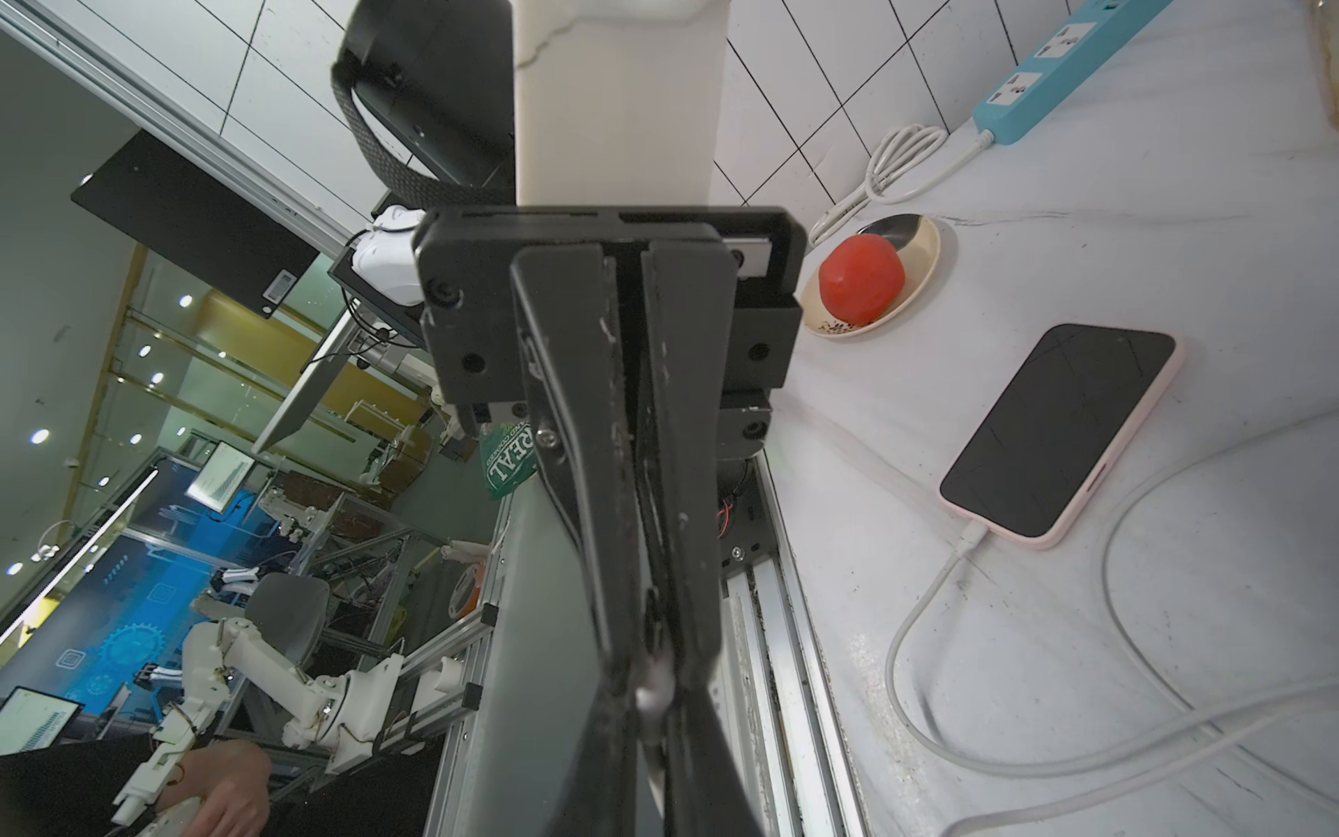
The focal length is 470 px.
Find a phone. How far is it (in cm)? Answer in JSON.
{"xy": [1057, 428], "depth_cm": 30.7}
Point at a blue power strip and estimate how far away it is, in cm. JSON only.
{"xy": [1020, 94], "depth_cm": 45.3}
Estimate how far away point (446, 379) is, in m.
0.120
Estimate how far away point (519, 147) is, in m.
0.109
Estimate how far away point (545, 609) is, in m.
0.662
